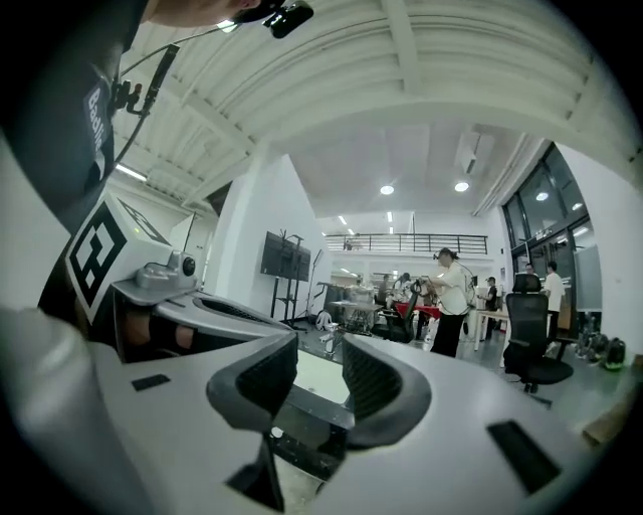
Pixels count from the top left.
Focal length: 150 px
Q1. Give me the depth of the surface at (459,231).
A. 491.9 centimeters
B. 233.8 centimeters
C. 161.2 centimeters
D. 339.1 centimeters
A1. A

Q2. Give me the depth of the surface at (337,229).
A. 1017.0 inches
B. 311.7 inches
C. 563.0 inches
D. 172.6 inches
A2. B

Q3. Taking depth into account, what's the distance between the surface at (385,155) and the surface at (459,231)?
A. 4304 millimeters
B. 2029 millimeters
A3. A

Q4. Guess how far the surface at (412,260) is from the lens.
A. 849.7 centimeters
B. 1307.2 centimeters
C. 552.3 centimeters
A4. C

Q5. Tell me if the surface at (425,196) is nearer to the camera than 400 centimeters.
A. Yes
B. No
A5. B

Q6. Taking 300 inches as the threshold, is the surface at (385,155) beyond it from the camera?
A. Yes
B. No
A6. B

